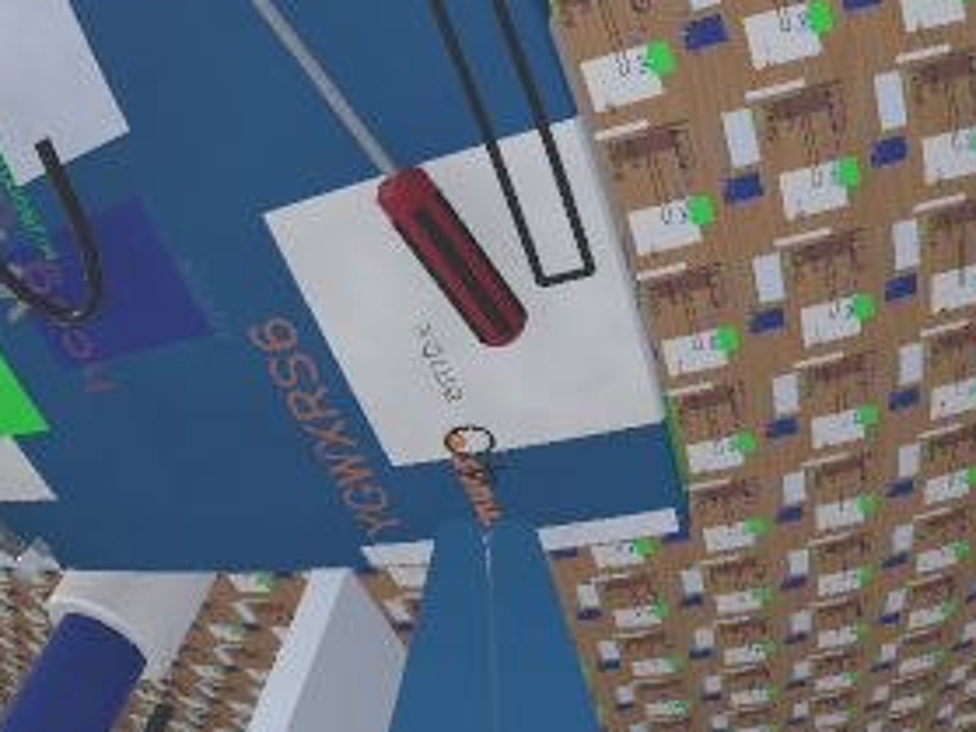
Prompt: Relative to the hand, does the screwdriver at (418, 208) fall on the left or right?
Response: left

Prompt: Is the gripper going to be short of the screwdriver at (418, 208) even after moving 0.2m in the direction it points? True or false?
Response: False

Prompt: How far ahead of the fingertips, along the approach axis, is the point at (302, 506) (m)? Digits only.
Response: 0.13

Prompt: How far should you strafe to line up with the point at (264, 488) (m)?
Response: left: 0.08

Prompt: Would the hand remain short of the point at (264, 488) following a 0.08m forward move along its axis? True or false?
Response: True

